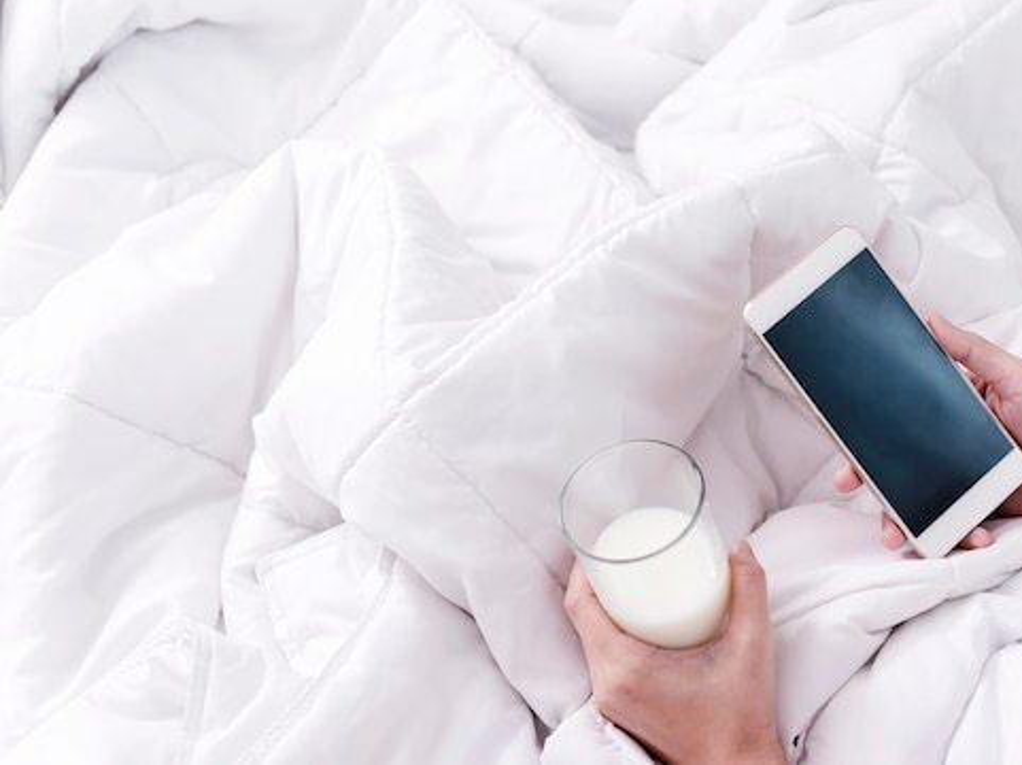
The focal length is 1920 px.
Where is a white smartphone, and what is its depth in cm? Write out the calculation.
Location: (889, 394)
Opposite edges: (795, 266), (978, 521)
Apparent size = sqrt((978 - 795)^2 + (521 - 266)^2) = 314 px
Physical size ≈ 14.9 cm
Distance = focal length * physical size / apparent size = 1920 * 14.9 / 314 = 91.1 cm
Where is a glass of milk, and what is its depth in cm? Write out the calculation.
Location: (649, 542)
Opposite edges: (608, 447), (693, 644)
Apparent size = sqrt((693 - 608)^2 + (644 - 447)^2) = 215 px
Physical size ≈ 9.5 cm
Distance = focal length * physical size / apparent size = 1920 * 9.5 / 215 = 84.8 cm
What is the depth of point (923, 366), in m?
0.921
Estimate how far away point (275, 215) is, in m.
1.008
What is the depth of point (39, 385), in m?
0.955
